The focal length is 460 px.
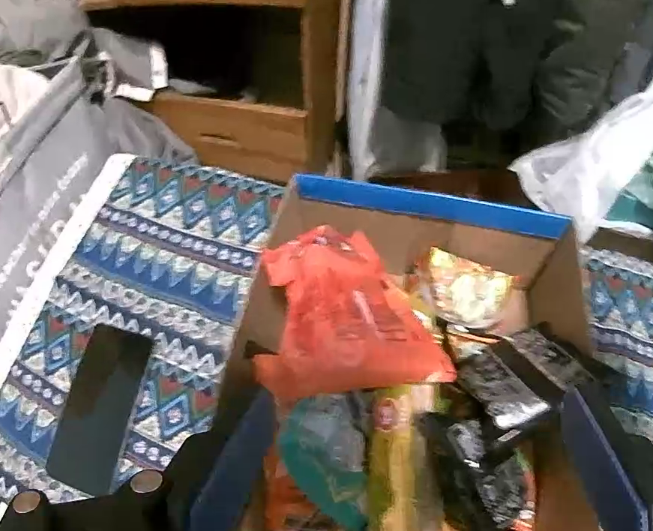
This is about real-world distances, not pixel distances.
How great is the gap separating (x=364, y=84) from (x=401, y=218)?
0.378 meters

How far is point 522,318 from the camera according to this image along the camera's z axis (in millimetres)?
391

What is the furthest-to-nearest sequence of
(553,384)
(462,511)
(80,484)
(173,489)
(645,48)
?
(645,48)
(80,484)
(553,384)
(462,511)
(173,489)

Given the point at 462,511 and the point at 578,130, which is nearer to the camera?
the point at 462,511

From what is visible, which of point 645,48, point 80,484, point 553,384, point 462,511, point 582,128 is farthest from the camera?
point 582,128

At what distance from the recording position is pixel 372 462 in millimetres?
245

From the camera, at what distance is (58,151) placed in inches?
17.90

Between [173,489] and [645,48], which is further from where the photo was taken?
[645,48]

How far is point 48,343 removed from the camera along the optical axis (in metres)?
0.397

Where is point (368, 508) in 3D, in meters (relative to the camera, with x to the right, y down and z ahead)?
(0.018, 0.135, 0.231)

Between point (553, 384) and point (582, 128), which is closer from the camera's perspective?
point (553, 384)

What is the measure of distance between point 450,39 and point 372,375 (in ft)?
1.455

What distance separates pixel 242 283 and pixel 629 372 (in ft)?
1.218

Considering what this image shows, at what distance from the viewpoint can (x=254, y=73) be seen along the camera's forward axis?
93.1cm

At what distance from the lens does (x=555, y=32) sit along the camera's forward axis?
45.4cm

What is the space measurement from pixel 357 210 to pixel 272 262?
3.89 inches

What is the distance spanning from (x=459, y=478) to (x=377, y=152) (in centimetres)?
63.4

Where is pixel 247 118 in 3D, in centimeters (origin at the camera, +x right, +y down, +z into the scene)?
(-15.6, -27.2, 82.7)

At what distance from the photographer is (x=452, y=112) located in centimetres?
56.6

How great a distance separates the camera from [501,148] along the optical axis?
2.657 feet

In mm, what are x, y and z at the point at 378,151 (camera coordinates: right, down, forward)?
(86, -196, 769)

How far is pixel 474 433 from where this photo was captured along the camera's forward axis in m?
0.233

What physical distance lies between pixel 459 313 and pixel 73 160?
45.8cm
